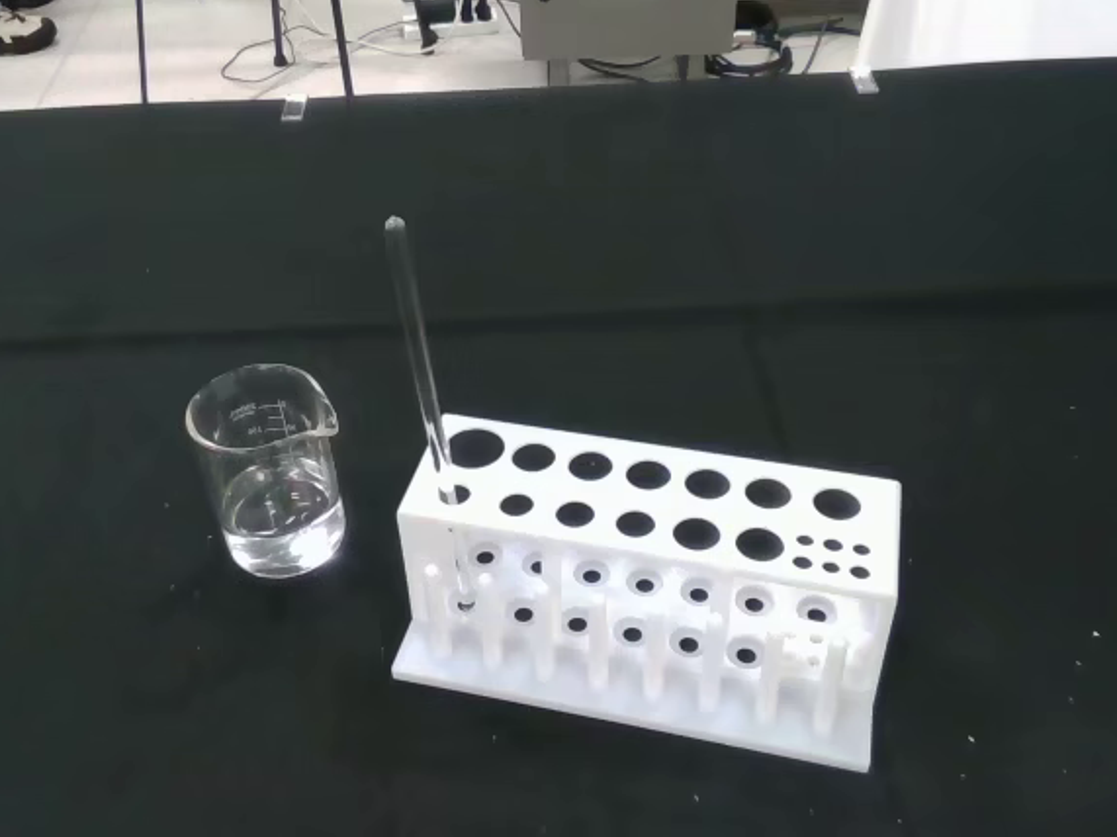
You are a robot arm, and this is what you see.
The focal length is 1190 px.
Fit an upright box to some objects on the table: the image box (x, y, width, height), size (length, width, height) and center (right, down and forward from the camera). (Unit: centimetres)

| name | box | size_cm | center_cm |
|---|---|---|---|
| white test tube rack | [393, 417, 507, 354] | [22.4, 9.9, 8.9] | [4.0, 8.0, 58.1] |
| glass beaker | [186, 364, 160, 215] | [6.8, 6.7, 9.8] | [-15.1, 2.9, 63.4] |

